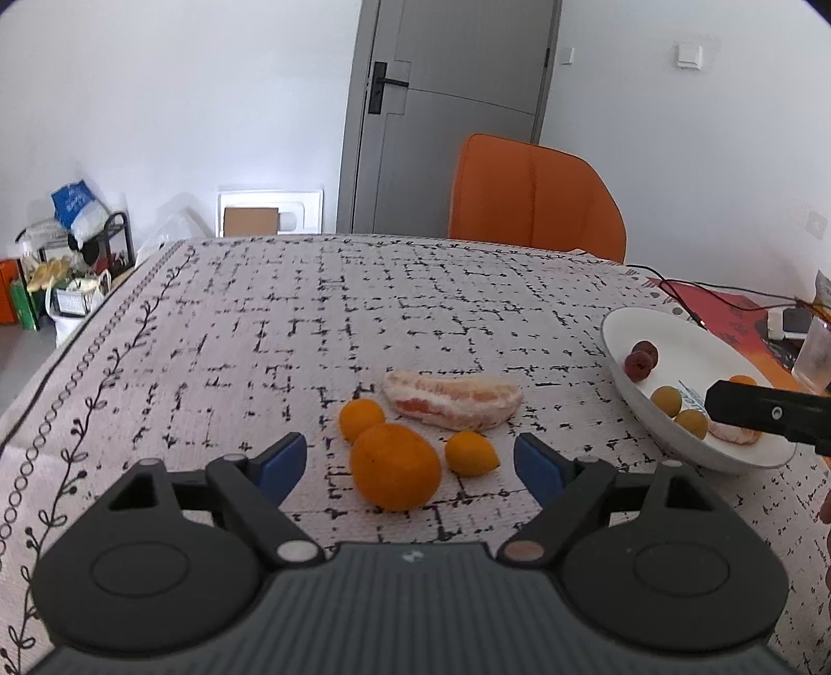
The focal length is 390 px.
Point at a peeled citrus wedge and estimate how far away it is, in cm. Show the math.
Position in the image: (452, 400)
Edge pixels: (386, 398), (517, 407)
Span in the image = √((517 − 386)² + (407 − 398)²) = 131 px
Actual span ≈ 7.8 cm
Distance = focal length × actual span / span in the image = 390 × 7.8 / 131 = 23.2 cm
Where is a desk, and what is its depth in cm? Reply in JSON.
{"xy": [218, 333], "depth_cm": 26.1}
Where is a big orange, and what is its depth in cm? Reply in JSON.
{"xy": [396, 465], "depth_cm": 15.8}
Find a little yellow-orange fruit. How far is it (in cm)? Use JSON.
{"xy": [471, 453], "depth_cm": 18.4}
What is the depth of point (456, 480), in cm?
18.9
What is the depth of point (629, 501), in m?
0.081
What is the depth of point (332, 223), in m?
1.609
